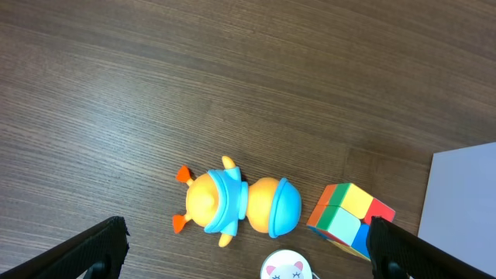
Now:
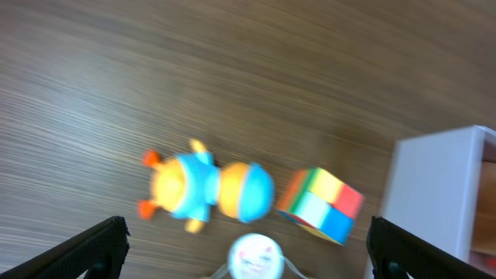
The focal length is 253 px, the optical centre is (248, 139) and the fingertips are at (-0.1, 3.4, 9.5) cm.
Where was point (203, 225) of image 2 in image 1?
[233, 239]
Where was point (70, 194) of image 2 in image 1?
[110, 208]
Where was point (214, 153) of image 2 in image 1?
[242, 168]
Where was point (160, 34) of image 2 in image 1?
[189, 55]
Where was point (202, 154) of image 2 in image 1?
[232, 170]
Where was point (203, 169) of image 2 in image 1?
[233, 184]
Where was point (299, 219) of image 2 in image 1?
[329, 235]
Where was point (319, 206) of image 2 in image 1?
[348, 222]
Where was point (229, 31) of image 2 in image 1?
[254, 49]
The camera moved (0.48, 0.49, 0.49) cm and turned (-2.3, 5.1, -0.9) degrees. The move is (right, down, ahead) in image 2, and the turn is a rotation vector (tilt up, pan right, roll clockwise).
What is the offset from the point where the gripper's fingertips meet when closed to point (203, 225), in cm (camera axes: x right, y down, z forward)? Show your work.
Match in image 1: (233, 239)
Lens distortion: small
With the camera's turn undone = (233, 239) rotated by (2.3, -5.1, 0.9) degrees = (209, 228)
Parallax in x = 209 - 203 = 6 px, too small to triangulate
Depth by eye ≈ 24.5 cm
Right of the camera = (x - centre x) × depth / focal length = (203 - 248) × 24.5 / 253 = -4.4 cm
Down from the camera = (y - centre y) × depth / focal length = (225 - 139) × 24.5 / 253 = 8.3 cm
Offset = (right, down, depth) - fingertips = (-4.4, 8.3, 24.5) - (-0.1, 3.4, 9.5) = (-4.3, 4.9, 15.0) cm
Between the fingers? no
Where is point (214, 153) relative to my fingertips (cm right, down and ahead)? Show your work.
Match in image 1: (242, 168)
Lens distortion: small
With the camera's turn undone = (242, 168) rotated by (2.3, -5.1, 0.9) degrees = (219, 158)
Parallax in x = 219 - 214 = 5 px, too small to triangulate
Depth by eye ≈ 26.1 cm
Right of the camera = (x - centre x) × depth / focal length = (214 - 248) × 26.1 / 253 = -3.5 cm
Down from the camera = (y - centre y) × depth / focal length = (153 - 139) × 26.1 / 253 = 1.4 cm
Offset = (right, down, depth) - fingertips = (-3.5, 1.4, 26.1) - (-0.1, 3.4, 9.5) = (-3.4, -2.0, 16.6) cm
Between the fingers? no
